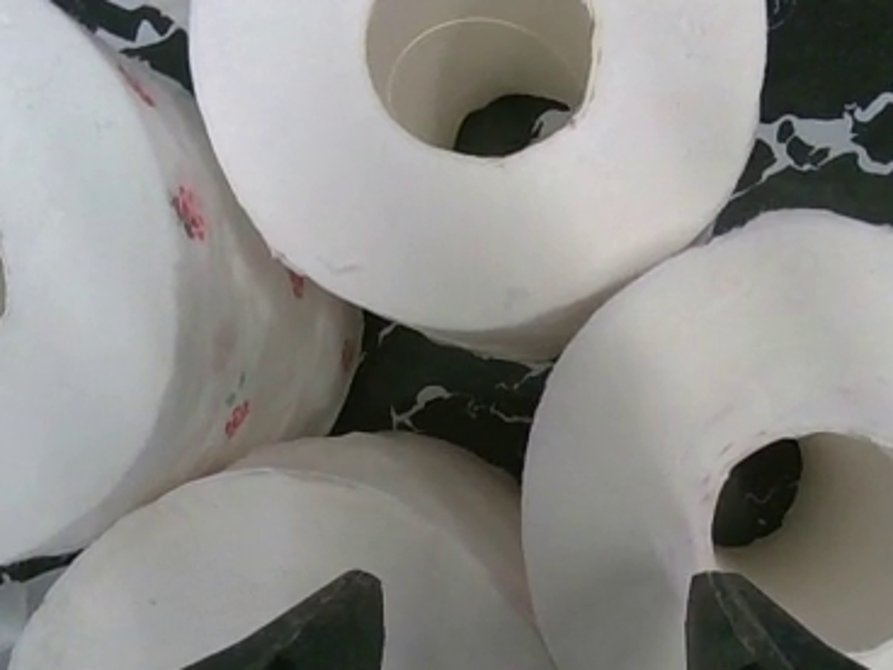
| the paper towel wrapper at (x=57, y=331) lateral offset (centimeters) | left: 8.1 |
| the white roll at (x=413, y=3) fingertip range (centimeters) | 11.7 |
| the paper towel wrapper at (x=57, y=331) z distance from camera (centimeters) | 16.2 |
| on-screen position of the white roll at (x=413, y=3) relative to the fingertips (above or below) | above |
